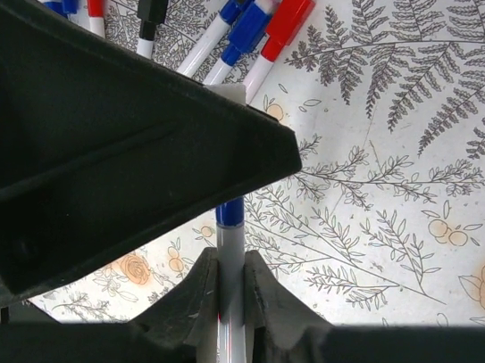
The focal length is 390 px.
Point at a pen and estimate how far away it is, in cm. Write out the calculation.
Location: (246, 34)
Edges: (230, 34), (253, 49)
Size in the image = √((253 − 230)² + (49 − 34)²) = 27 px
Real size ≈ 1.5 cm
Depth = focal length × real size / size in the image = 390 × 1.5 / 27 = 21.7 cm
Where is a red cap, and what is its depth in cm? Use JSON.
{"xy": [296, 7], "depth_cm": 18.3}
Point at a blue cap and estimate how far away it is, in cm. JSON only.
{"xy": [229, 218], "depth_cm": 11.9}
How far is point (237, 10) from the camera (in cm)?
20.1
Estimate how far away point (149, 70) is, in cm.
8.9
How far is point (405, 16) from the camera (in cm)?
17.5
